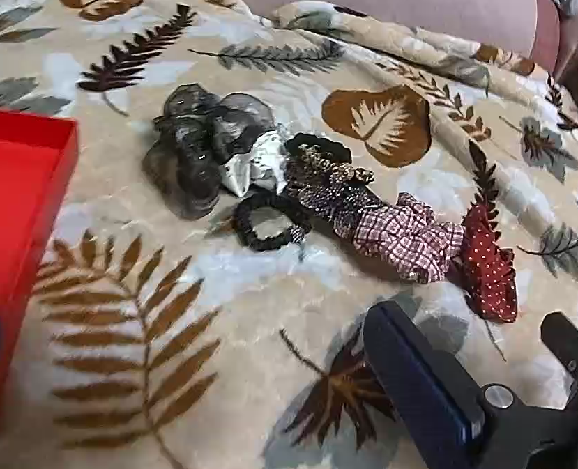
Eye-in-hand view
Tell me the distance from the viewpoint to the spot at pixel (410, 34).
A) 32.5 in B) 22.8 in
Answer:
B
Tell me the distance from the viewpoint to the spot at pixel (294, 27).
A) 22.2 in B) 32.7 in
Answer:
A
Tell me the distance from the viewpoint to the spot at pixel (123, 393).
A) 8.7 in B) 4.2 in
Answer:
A
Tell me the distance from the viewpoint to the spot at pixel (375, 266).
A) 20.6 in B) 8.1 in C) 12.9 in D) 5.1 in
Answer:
C
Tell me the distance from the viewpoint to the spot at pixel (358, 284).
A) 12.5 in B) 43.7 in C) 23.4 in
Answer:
A
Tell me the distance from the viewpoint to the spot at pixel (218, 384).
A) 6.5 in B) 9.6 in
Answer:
B
